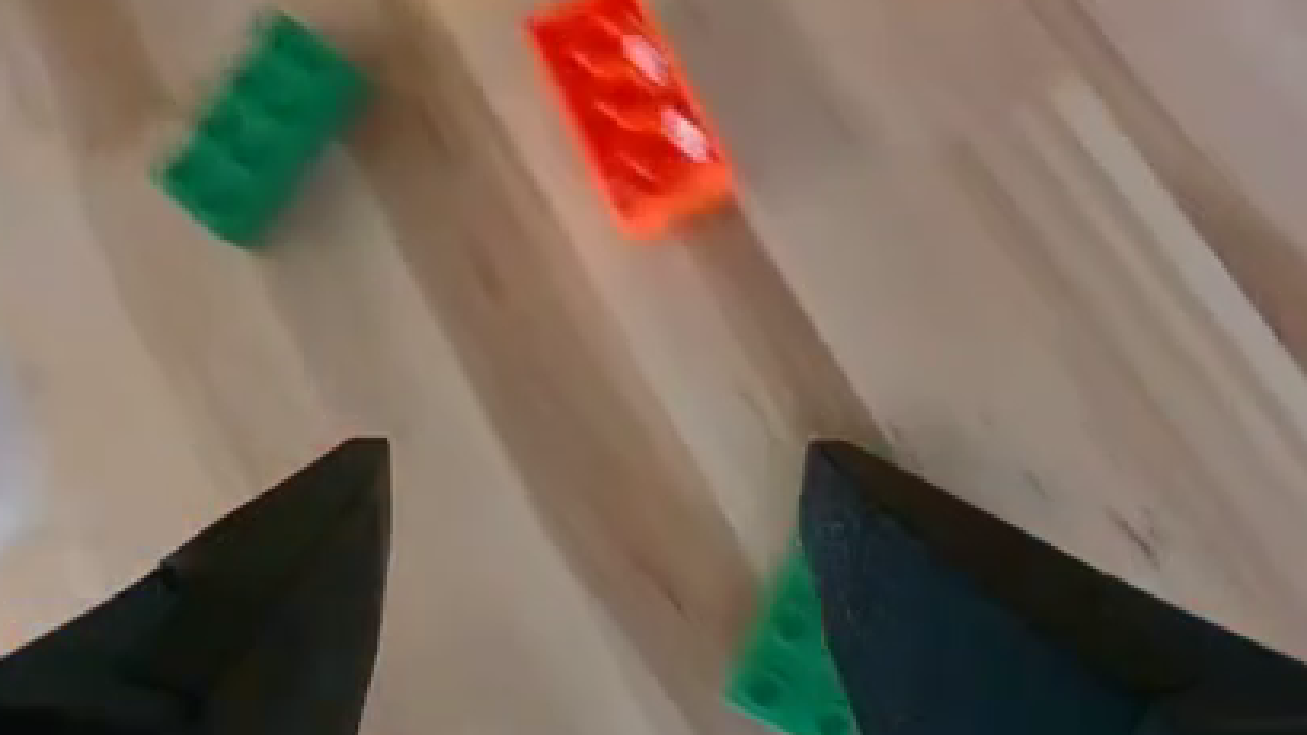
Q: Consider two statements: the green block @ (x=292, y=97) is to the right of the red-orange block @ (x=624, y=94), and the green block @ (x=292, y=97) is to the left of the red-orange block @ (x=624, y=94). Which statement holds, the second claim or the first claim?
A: the second claim
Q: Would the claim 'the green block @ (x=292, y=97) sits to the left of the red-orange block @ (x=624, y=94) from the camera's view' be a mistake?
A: no
